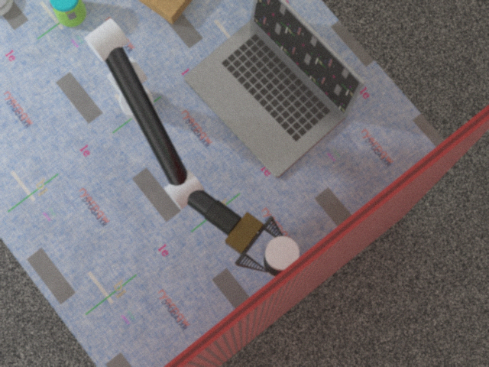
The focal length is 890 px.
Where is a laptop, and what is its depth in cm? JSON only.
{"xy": [276, 85], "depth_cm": 210.9}
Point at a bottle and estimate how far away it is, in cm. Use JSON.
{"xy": [280, 254], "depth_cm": 179.5}
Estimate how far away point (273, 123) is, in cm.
208.8
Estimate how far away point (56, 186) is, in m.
2.07
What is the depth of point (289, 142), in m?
2.08
